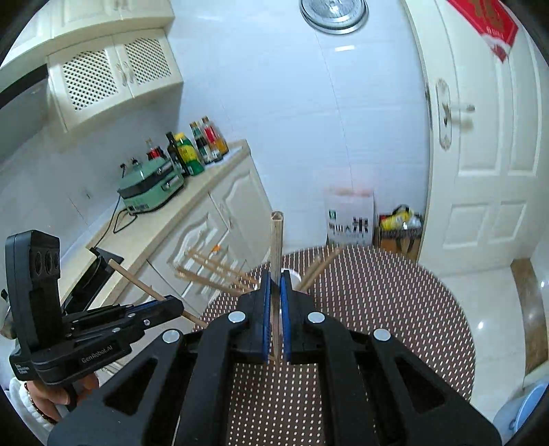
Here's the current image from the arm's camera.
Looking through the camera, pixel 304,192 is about 118.4 centimetres away.
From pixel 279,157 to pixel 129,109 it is 92.1 centimetres.
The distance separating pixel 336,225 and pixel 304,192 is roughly 27.2 centimetres.
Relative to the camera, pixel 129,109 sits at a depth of 85.3 centimetres.
